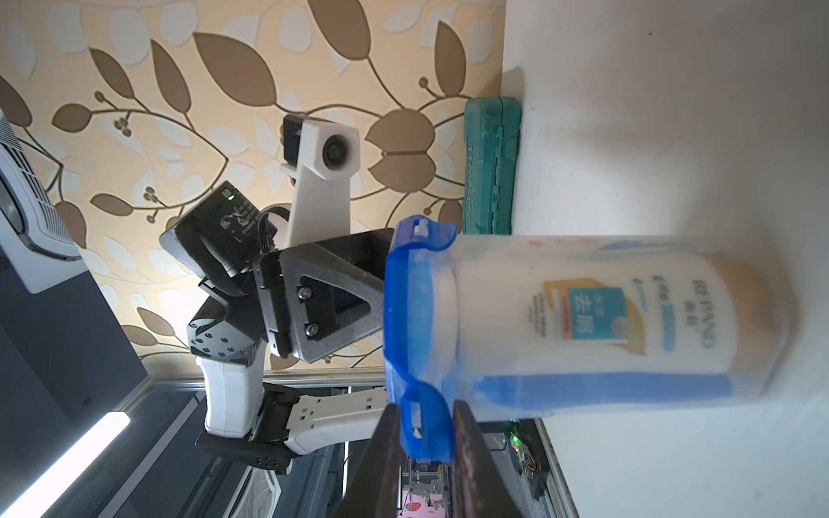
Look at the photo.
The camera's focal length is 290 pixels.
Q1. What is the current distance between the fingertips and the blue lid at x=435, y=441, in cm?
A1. 0.9cm.

